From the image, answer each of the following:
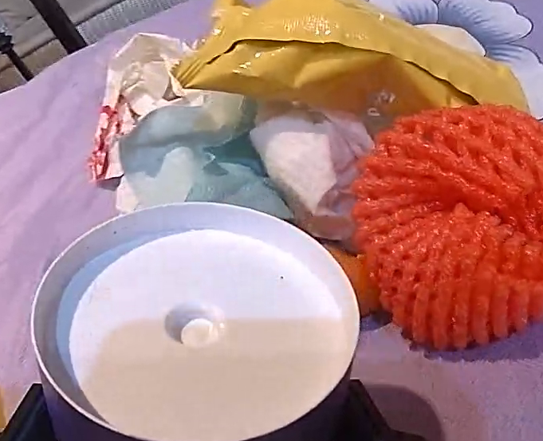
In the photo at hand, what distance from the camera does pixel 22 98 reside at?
0.408 meters

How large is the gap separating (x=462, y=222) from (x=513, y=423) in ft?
0.201

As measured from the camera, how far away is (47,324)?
8.4 cm

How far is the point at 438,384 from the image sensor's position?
0.473 ft

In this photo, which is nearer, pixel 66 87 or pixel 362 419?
pixel 362 419

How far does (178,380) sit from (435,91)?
13.1cm

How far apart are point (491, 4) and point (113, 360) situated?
0.279 meters

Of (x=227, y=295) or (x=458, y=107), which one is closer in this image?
(x=227, y=295)

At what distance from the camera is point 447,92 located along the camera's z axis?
0.162m

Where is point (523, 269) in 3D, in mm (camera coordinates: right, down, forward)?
(69, 12, 121)

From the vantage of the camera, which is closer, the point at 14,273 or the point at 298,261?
the point at 298,261

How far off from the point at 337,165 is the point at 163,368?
11.0 centimetres

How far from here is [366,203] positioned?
0.162 metres

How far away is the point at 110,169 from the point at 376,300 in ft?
0.576

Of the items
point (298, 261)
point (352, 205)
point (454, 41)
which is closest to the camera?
point (298, 261)

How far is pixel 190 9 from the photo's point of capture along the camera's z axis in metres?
0.366

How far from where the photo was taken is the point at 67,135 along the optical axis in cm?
33.5

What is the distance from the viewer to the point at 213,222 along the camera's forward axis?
110 millimetres

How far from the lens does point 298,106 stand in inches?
7.06

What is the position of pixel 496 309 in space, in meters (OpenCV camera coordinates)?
(0.064, 0.023, 0.126)

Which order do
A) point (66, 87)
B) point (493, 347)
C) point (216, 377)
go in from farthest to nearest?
point (66, 87)
point (493, 347)
point (216, 377)

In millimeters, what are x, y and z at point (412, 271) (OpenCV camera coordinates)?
(43, 15, 145)

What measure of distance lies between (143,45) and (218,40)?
0.436 ft
